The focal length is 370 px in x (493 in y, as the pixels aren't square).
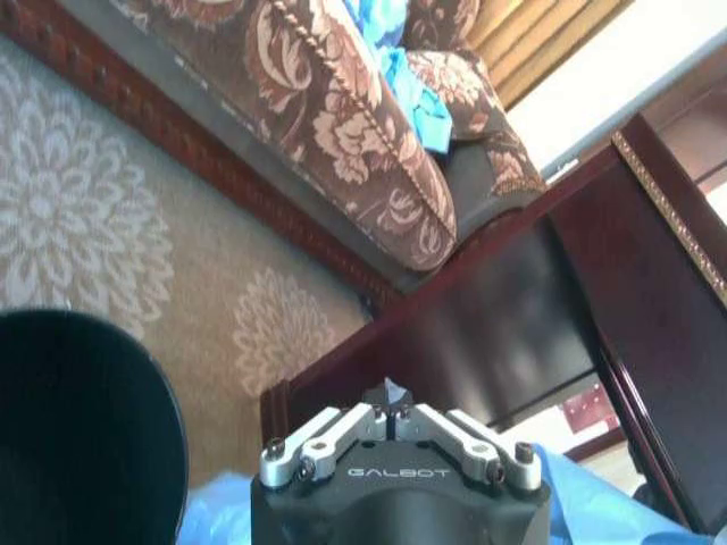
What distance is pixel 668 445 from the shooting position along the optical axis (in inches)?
18.02

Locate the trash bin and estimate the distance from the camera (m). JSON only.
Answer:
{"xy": [80, 432], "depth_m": 0.432}

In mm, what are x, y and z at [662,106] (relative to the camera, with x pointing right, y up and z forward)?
(1674, 724, 2088)

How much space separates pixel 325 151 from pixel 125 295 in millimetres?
430

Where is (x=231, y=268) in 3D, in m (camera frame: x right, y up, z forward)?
(-0.341, 0.014, 0.916)

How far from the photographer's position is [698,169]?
2.243 meters

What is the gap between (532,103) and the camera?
2547 millimetres

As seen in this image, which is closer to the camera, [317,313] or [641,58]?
[317,313]

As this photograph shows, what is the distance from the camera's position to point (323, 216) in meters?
1.029

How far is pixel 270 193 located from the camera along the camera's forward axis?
0.921m

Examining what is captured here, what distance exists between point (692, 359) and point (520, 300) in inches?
8.76

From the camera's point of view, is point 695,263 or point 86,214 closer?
point 695,263

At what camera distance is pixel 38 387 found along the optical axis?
15.57 inches

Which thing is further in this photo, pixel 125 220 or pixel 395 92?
pixel 395 92

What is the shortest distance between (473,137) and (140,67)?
960mm

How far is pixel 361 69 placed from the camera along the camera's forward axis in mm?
767

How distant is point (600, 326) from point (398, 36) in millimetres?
942

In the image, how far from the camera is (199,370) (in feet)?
2.413
